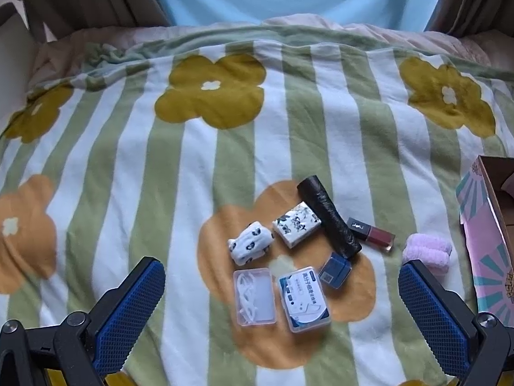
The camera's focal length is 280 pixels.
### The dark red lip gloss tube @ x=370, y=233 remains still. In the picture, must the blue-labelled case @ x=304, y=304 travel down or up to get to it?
up

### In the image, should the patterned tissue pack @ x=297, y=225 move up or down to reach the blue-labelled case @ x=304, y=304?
down

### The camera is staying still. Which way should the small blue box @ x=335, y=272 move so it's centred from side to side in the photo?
left

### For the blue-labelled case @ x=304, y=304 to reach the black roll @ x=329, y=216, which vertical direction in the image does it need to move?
up

